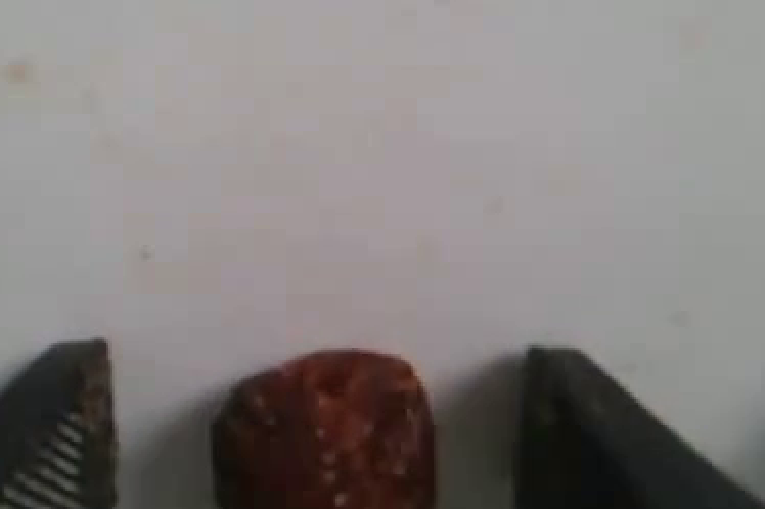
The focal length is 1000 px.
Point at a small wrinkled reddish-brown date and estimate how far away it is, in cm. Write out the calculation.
Location: (322, 442)
Edges: (216, 479), (434, 461)
Size in the image = √((434 - 216)² + (479 - 461)²) = 219 px
Physical size ≈ 2.4 cm
Depth = focal length · physical size / size in the image = 1000 · 2.4 / 219 = 11.0 cm
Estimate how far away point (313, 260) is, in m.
0.120
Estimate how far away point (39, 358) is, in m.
0.118
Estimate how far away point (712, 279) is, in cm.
12.1
